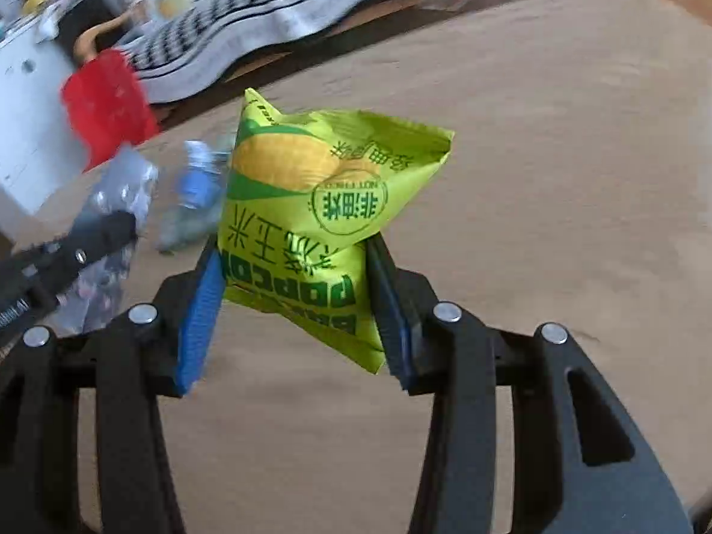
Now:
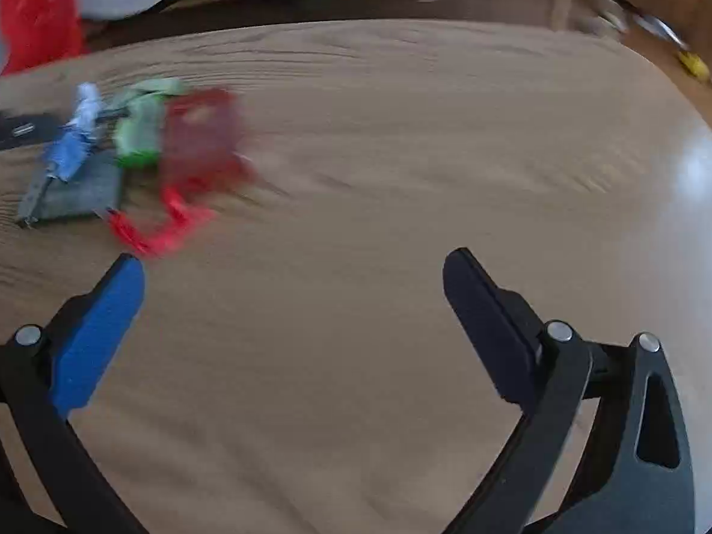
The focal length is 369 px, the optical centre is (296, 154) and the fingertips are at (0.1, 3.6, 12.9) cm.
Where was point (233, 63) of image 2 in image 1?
[305, 98]
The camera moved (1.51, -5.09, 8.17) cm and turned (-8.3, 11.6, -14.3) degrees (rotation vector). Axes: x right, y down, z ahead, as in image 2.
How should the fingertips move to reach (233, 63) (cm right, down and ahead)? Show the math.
Same point in image 1: (305, 98)
Lens distortion: small
With the camera's turn undone = (305, 98) rotated by (8.3, -11.6, 14.3) degrees = (251, 36)
Disparity in y = 36 - 63 = -27 px
Pixels from centre = 36 - 154 = -118 px
Depth = (focal length × move down - pixels from centre × move ahead) / disparity = (369 × (-5.09) - (-118) × 8.17) / (-27) = (-1878.21 - (-964.06)) / (-27) = -914.15 / (-27) = 33.9 cm
Right of the camera ≈ -6.0 cm
Down from the camera ≈ -8.6 cm
Offset = (right, down, depth) - fingertips = (-6.0, -8.6, 33.9) - (0.1, 3.6, 12.9) = (-6.1, -12.2, 21.0) cm
Would closing now pinch that exact spot? no
